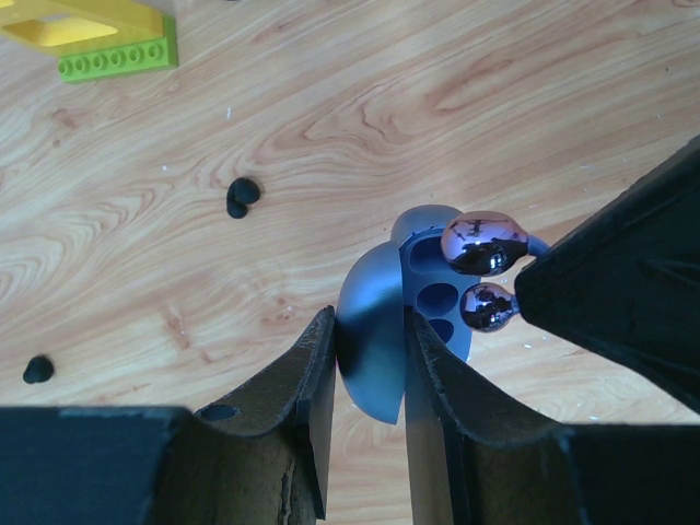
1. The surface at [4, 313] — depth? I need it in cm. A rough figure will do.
42 centimetres
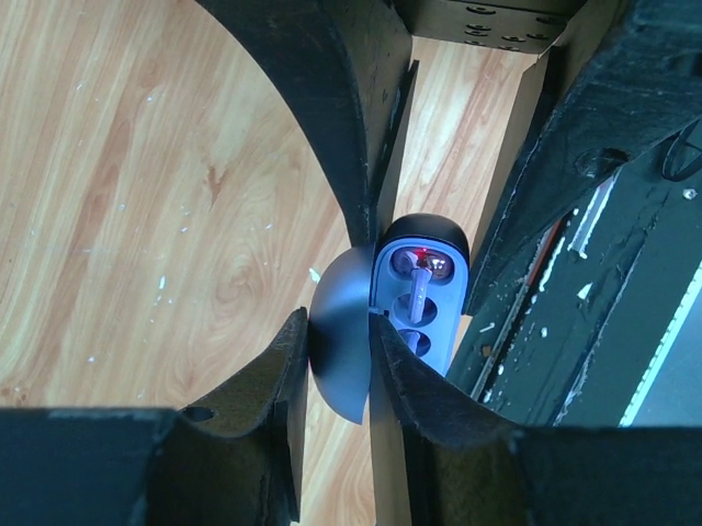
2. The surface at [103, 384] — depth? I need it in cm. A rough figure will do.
31 centimetres
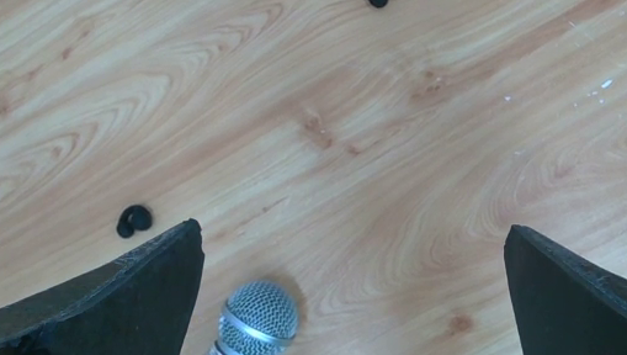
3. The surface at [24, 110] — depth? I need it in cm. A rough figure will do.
43 centimetres
